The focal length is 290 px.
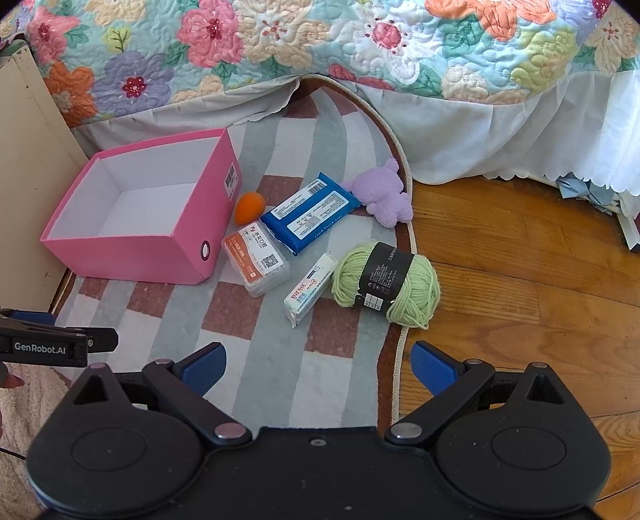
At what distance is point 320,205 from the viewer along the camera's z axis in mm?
406

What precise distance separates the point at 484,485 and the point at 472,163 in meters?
0.458

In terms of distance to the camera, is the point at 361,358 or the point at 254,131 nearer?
the point at 361,358

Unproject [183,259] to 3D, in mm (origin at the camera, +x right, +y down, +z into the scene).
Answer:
(-154, -22, 320)

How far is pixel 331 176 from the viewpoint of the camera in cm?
46.4

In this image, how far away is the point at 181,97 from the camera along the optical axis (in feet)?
1.446

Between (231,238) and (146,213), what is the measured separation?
211mm

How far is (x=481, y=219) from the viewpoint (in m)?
0.414

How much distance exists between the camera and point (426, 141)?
39.8 cm

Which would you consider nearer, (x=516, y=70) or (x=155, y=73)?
(x=516, y=70)

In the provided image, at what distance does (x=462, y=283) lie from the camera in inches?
14.33

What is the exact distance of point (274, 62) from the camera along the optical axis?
376mm

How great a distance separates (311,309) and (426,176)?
28.6cm

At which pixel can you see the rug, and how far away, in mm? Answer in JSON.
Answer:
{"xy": [279, 384], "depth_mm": 316}

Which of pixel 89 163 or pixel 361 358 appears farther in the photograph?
pixel 89 163

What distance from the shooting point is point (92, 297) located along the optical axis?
38.1 centimetres

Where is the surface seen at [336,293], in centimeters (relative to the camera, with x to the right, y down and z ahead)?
(2.1, 1.6, 31.9)

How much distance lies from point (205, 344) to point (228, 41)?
47.0cm
